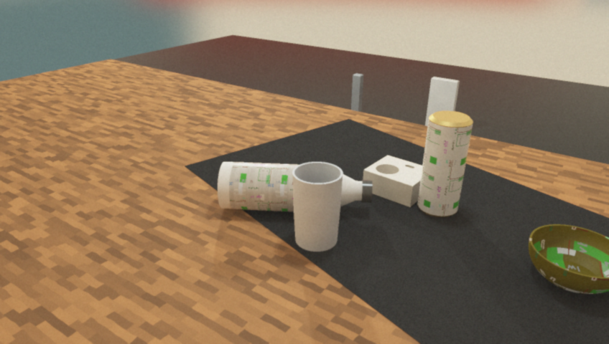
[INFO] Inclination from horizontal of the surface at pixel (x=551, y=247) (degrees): 51°
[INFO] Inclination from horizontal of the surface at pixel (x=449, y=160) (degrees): 90°
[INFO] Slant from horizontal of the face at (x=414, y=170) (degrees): 4°
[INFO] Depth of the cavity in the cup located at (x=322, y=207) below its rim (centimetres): 8.7 cm
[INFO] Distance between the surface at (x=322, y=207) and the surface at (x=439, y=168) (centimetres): 17.0 cm
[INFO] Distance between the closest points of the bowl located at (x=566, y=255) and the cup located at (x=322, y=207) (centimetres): 21.0 cm
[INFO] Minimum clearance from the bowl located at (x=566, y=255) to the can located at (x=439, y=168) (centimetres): 10.6 cm
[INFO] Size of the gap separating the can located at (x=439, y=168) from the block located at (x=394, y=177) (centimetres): 0.4 cm
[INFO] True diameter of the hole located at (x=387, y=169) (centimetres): 3.4 cm
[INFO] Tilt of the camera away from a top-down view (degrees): 64°
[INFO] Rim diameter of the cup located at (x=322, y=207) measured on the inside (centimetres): 5.3 cm
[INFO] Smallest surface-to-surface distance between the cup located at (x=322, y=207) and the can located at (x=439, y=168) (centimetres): 12.8 cm
